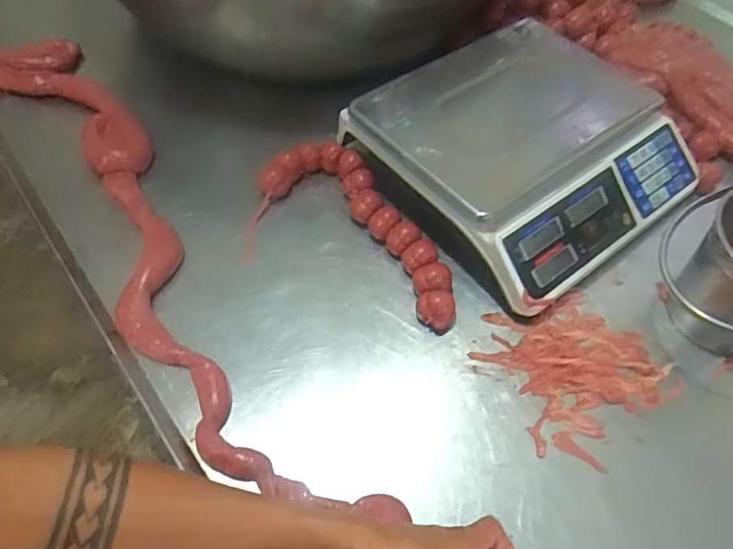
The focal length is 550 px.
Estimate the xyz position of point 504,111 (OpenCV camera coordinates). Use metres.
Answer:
(0.160, -0.187, 0.634)

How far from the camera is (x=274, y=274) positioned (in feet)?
2.052

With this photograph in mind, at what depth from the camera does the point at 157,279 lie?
1.940ft

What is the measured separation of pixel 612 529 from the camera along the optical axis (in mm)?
470

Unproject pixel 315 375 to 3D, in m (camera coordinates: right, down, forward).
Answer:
(-0.052, 0.104, 0.555)

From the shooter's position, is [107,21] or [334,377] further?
[107,21]

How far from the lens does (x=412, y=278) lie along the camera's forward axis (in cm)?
59.7

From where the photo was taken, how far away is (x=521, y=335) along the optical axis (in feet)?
1.874

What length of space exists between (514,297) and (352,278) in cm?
17.8

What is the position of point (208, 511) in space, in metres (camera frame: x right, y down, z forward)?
(-0.098, 0.147, 0.336)

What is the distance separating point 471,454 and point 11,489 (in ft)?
1.189

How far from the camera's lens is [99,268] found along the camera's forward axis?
2.044 feet

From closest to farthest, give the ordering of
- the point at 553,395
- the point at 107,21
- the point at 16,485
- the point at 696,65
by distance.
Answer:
the point at 16,485 → the point at 553,395 → the point at 696,65 → the point at 107,21

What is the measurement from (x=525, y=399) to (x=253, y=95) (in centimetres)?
59.3

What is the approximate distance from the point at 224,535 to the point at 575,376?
368 mm

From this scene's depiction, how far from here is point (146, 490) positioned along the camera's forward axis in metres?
0.322

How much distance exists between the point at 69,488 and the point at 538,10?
32.39 inches

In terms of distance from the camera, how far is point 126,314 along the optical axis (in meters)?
0.561

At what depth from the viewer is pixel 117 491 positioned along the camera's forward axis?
31.5 centimetres

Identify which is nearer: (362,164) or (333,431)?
(333,431)

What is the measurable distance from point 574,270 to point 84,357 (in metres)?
1.251

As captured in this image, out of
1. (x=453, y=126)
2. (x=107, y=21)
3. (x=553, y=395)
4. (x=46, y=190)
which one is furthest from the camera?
(x=107, y=21)

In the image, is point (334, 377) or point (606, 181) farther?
point (606, 181)
